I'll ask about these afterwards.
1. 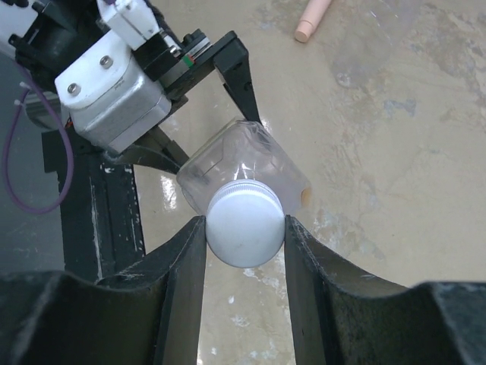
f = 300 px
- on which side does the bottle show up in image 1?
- right
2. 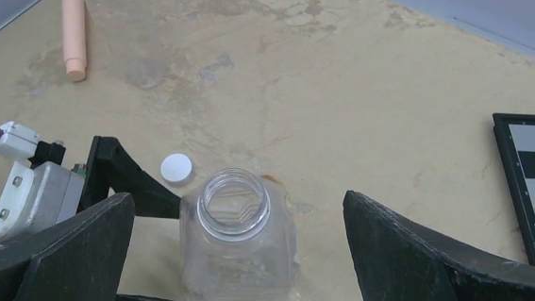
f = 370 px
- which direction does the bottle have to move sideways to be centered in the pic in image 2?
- right
